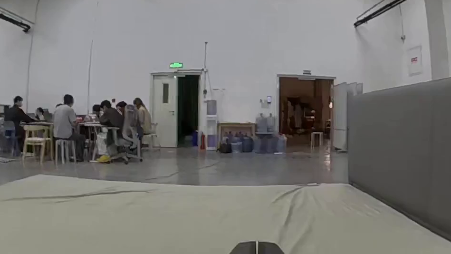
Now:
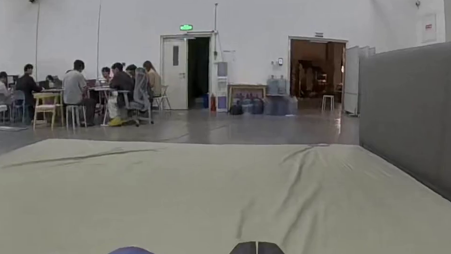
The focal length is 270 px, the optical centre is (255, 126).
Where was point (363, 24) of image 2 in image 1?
[350, 60]
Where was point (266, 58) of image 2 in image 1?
[255, 96]
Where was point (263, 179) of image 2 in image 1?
[255, 220]
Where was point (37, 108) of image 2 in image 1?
[27, 140]
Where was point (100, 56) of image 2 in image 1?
[91, 92]
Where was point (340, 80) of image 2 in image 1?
[328, 116]
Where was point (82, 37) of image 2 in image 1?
[73, 71]
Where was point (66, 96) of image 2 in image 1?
[56, 130]
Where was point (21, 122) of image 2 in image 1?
[10, 153]
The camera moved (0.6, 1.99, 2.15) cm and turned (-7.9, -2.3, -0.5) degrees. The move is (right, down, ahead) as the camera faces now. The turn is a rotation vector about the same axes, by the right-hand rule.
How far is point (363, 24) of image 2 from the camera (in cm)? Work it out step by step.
In image 1: (350, 60)
Lens distortion: too large to triangulate
Estimated depth ≈ 718.5 cm
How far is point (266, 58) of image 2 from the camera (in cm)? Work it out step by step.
In image 1: (255, 96)
Lens distortion: small
Corrected for the turn = (255, 96) rotated by (7.9, 2.3, 0.5) degrees = (266, 57)
Parallax in y = 57 - 58 = -1 px, too small to triangulate
Estimated depth ≈ 717.2 cm
